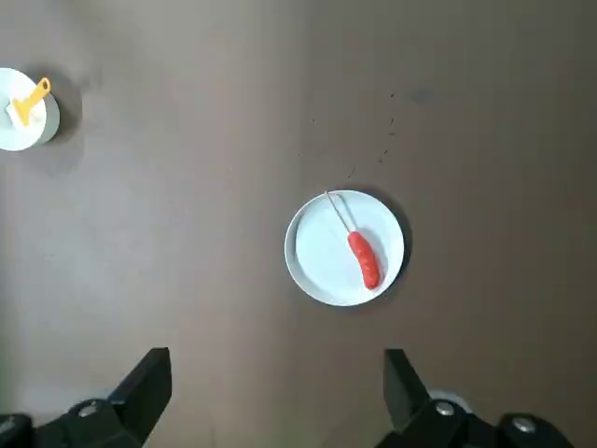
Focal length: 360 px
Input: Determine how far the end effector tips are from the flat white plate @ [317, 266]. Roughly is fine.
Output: 43cm.
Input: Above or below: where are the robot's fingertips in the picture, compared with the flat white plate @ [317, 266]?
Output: Below.
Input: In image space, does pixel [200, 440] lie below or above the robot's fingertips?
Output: Below.
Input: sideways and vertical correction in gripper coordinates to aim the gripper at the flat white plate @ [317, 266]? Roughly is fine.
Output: Right by 4cm; down by 6cm.
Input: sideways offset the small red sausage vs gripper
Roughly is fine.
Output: Right by 10cm.
